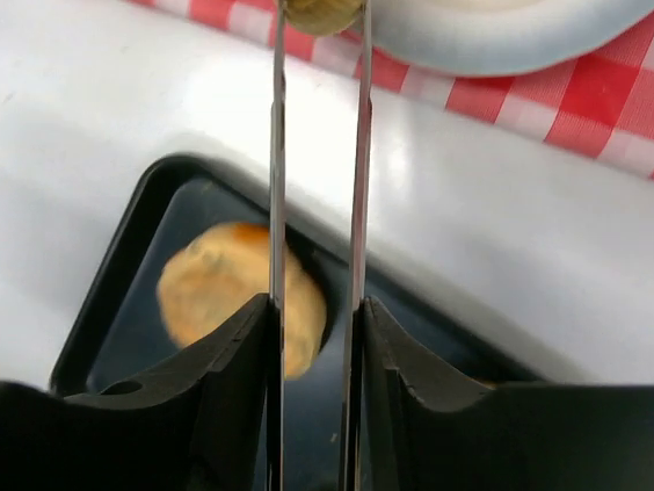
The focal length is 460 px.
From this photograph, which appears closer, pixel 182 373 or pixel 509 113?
pixel 182 373

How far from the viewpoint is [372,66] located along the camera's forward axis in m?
0.263

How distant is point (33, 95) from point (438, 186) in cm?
30.1

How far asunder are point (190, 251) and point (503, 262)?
0.186 meters

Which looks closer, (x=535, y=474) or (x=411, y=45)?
(x=535, y=474)

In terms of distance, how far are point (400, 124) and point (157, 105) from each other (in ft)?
0.548

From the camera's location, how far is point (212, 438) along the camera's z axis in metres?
0.080

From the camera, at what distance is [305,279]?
0.276 m

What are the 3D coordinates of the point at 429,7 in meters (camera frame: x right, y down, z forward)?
(0.052, -0.121, 0.229)

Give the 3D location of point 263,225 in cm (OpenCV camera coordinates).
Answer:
(-4.2, -1.3, 30.7)

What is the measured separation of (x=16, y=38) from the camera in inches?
13.07

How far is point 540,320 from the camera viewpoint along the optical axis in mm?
272

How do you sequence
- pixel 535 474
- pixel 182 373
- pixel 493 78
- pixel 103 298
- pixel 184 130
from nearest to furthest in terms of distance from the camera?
pixel 535 474 → pixel 182 373 → pixel 493 78 → pixel 184 130 → pixel 103 298

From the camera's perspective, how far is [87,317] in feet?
1.088

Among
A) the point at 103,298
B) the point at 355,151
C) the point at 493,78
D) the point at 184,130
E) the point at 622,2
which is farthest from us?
the point at 103,298

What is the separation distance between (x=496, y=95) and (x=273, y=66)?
138 mm

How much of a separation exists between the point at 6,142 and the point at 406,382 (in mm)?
387

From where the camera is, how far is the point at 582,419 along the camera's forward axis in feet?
0.104

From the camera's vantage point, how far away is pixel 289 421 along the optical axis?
324 millimetres

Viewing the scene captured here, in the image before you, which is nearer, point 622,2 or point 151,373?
point 151,373

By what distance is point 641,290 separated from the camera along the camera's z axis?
0.840 feet

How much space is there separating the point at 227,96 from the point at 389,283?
16.0 cm

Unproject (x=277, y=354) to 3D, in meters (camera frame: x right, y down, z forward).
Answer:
(-0.015, 0.034, 0.143)
